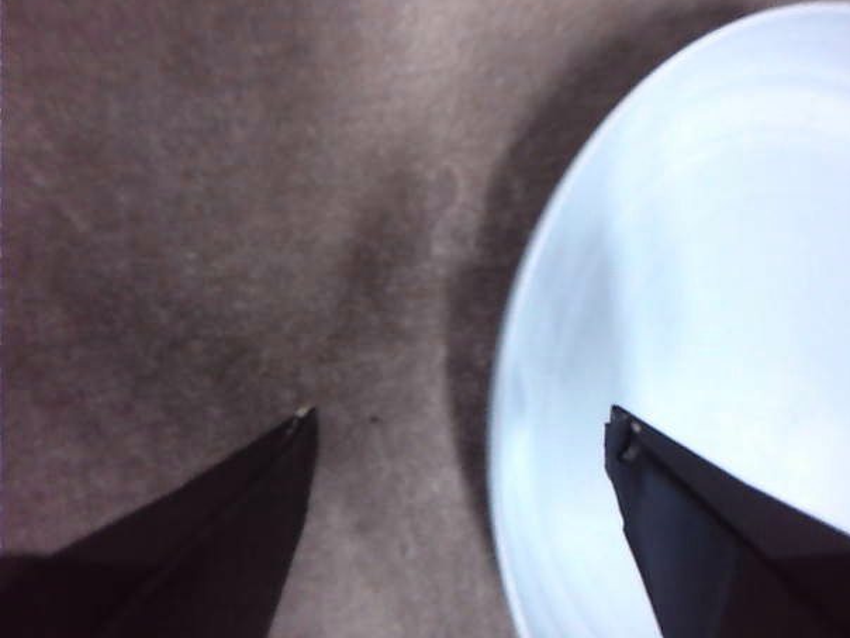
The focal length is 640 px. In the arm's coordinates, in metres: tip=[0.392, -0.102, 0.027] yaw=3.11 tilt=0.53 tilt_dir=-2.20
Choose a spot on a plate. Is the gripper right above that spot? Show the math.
Plate: pixel (708, 286)
Where the gripper would land: (441, 422)
Gap right in the picture ≈ 0.070 m
Gap up in the picture ≈ 0.032 m
Picture right, in the arm's axes = (cos(yaw), sin(yaw)) = (cos(3.11), sin(3.11)) = (-1.000, 0.032)
Picture up, in the arm's axes = (-sin(yaw), cos(yaw)) = (-0.032, -1.000)
Move = gap right × picture right + gap up × picture up = 0.070 × (-1.000, 0.032) + 0.032 × (-0.032, -1.000) = (-0.071, -0.030) m
Target = tip + move = (0.392, -0.102) + (-0.071, -0.030) = (0.321, -0.132) m
Distance to move = √((-0.071)² + (-0.030)²) = 0.077 m
Lined up (within 0.02 m)? 0.077 ≥ 0.02, so no
